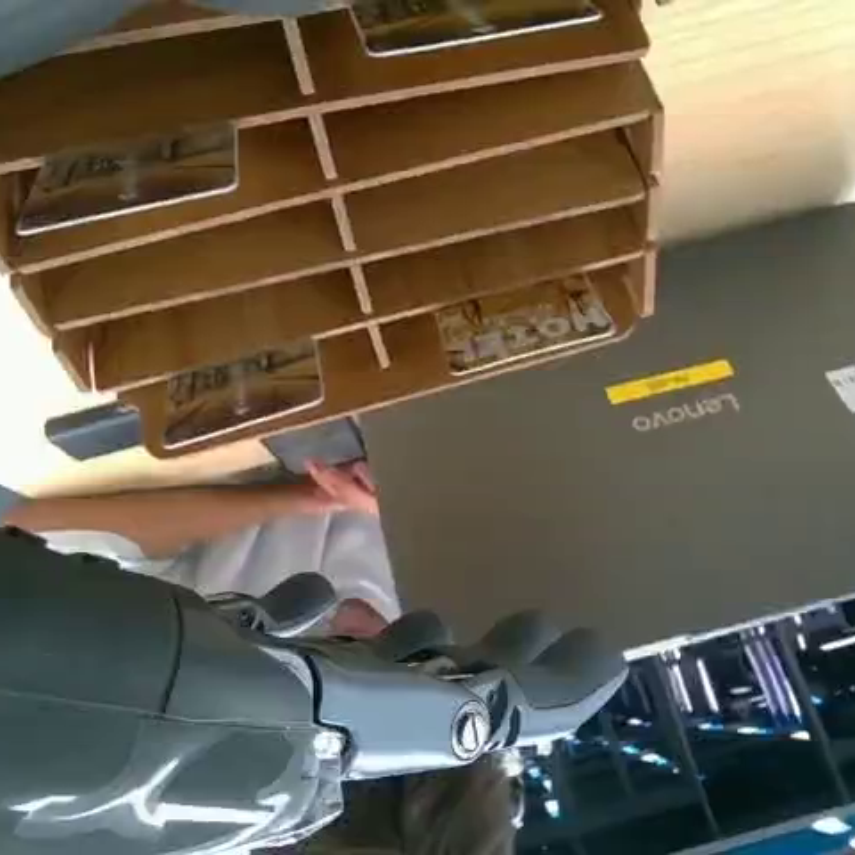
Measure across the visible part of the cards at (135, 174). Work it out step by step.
Real span ≈ 5.6 cm
Edges: (24, 198), (236, 153)
Apparent span = sqrt((236 - 24)^2 + (198 - 153)^2) = 217 px
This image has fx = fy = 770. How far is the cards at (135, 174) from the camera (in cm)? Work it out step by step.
Depth = focal length * real span / apparent span = 770 * 5.6 / 217 = 19.9 cm
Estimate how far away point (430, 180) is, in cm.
25.0
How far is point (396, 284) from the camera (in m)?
0.266
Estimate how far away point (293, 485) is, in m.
0.712
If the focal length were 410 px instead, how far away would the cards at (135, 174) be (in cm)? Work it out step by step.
Depth = focal length * real span / apparent span = 410 * 5.6 / 217 = 10.6 cm
